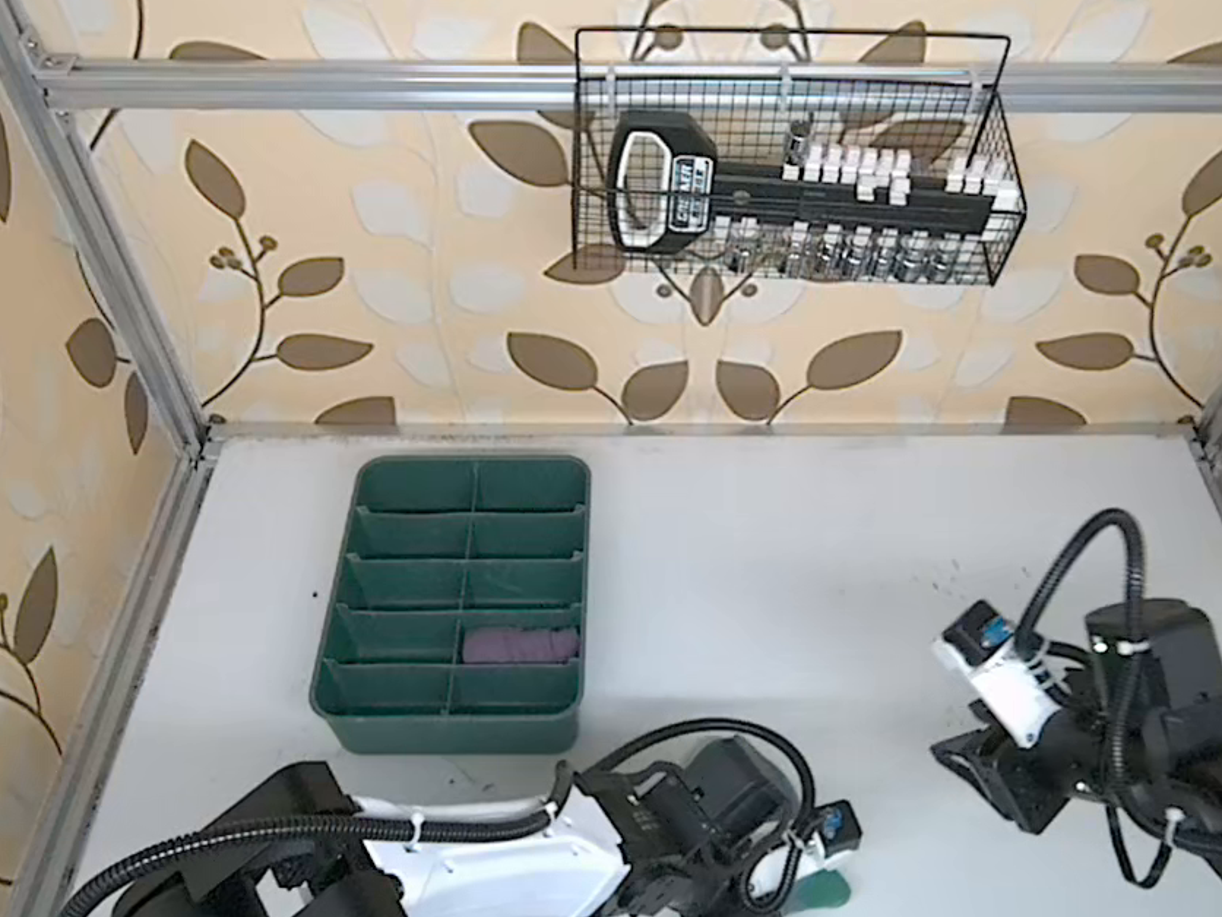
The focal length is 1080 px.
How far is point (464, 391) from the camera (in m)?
1.220
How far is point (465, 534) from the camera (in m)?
1.051
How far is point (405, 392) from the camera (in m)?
1.221
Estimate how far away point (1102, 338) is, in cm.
116.8
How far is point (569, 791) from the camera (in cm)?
62.5
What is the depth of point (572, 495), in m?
1.085
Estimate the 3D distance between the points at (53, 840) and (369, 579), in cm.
36.2
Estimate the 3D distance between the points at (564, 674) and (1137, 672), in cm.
48.9
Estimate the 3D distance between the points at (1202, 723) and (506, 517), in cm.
65.9
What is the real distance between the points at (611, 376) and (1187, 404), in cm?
66.3
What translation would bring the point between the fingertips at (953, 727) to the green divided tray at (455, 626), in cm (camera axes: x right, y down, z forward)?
-40.2, -6.1, 18.1
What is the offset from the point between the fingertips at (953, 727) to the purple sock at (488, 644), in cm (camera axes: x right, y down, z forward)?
-37.1, -4.5, 18.1
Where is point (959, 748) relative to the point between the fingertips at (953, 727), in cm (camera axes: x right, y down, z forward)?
-2.0, 0.0, -8.0
